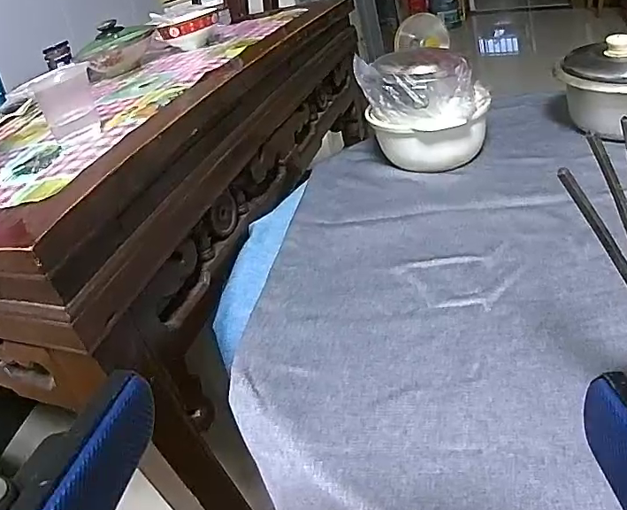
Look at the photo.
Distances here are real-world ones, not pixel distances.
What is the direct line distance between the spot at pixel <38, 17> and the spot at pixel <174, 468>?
about 153.7 centimetres
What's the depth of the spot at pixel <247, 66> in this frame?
about 68.5 centimetres
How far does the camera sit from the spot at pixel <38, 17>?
about 146.3 centimetres
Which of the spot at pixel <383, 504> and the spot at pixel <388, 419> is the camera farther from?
the spot at pixel <388, 419>
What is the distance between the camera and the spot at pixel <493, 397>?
about 40.6 centimetres
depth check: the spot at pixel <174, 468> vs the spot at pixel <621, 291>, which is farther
the spot at pixel <174, 468>
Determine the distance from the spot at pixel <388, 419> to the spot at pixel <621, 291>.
about 25.4 centimetres
